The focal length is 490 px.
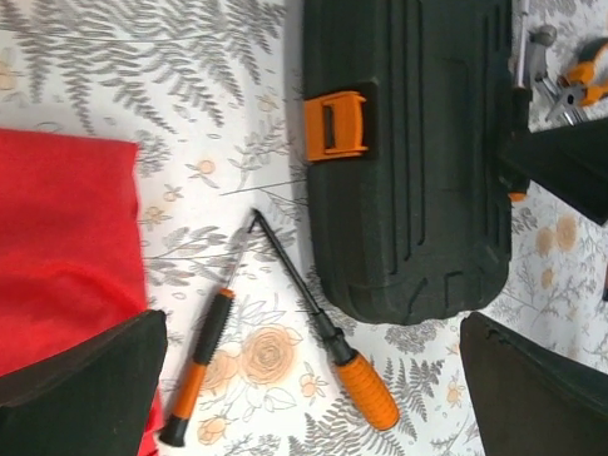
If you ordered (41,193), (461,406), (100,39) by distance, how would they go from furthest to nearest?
(461,406) → (100,39) → (41,193)

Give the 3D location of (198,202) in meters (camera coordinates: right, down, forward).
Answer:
(-0.061, -0.015, 0.289)

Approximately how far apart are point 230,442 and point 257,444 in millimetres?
21

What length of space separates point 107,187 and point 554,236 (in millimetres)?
434

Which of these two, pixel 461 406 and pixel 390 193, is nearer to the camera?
pixel 390 193

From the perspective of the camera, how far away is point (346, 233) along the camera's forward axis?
0.952ft

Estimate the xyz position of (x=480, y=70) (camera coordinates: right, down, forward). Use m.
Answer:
(0.114, -0.101, 0.316)

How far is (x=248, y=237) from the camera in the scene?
1.005 feet

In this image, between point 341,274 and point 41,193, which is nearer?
point 41,193

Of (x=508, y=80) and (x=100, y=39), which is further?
(x=508, y=80)

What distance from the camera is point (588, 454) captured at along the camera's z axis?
0.243ft

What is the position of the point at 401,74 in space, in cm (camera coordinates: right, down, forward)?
(5.6, -8.7, 28.1)

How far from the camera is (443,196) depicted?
30.4 centimetres

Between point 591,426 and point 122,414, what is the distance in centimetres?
9.9

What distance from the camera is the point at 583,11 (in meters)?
0.498

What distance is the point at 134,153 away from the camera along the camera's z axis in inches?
10.16

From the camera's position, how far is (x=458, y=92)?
0.305 metres

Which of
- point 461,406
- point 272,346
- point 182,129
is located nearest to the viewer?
point 182,129

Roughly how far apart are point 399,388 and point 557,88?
319 millimetres

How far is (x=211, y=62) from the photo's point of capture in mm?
291

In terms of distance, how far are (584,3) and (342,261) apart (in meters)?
0.416

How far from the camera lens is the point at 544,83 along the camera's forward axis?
0.449 meters

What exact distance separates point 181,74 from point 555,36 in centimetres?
35.1
